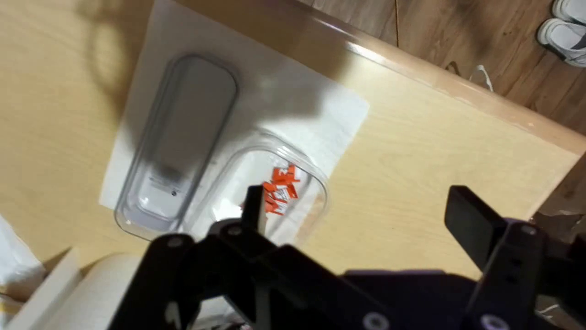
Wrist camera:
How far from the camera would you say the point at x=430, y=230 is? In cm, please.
That's 50.2cm.
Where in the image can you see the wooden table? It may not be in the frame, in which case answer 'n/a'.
x=403, y=174
